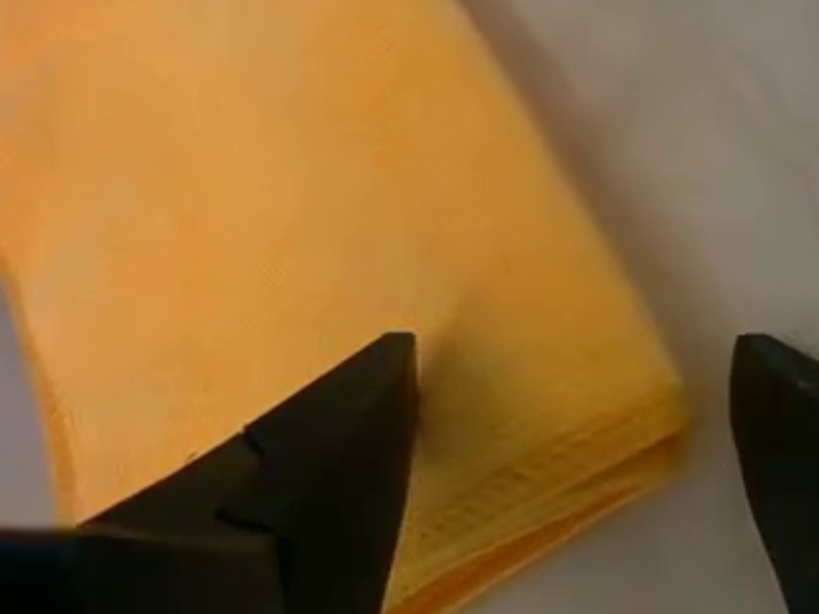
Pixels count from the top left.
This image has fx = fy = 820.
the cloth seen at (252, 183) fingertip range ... 8.2 cm
